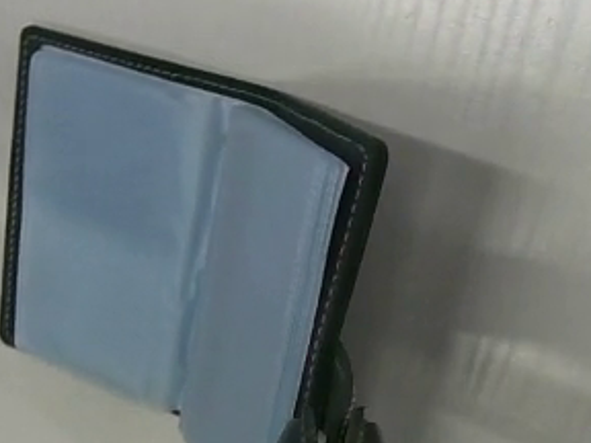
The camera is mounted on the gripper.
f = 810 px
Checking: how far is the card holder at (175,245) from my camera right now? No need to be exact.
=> ~23cm
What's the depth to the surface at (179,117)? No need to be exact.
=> ~22cm
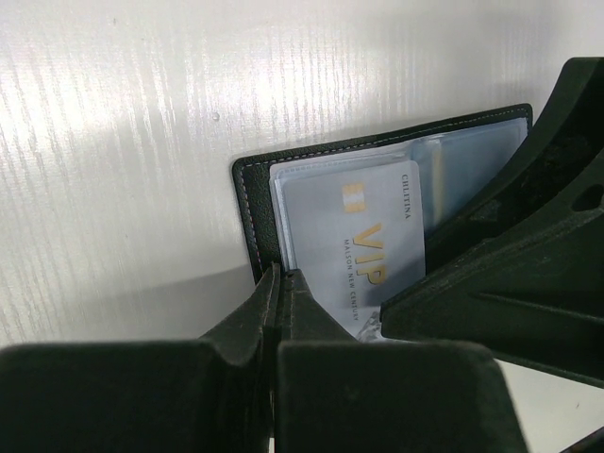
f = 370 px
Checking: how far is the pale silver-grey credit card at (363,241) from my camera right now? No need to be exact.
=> ~15cm
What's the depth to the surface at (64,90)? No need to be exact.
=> ~11cm
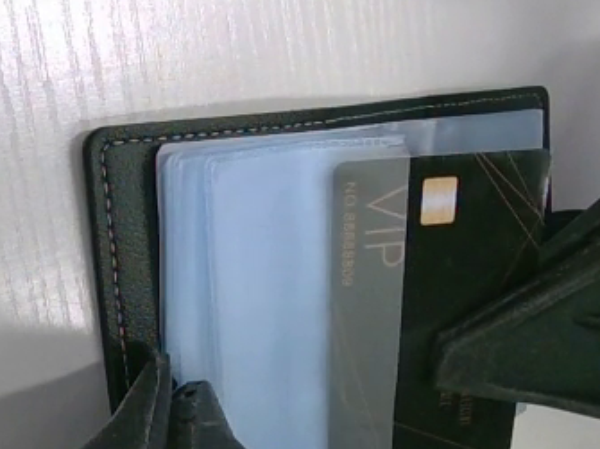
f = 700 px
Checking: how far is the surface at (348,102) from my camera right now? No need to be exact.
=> ~18cm
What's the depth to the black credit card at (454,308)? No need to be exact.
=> ~18cm
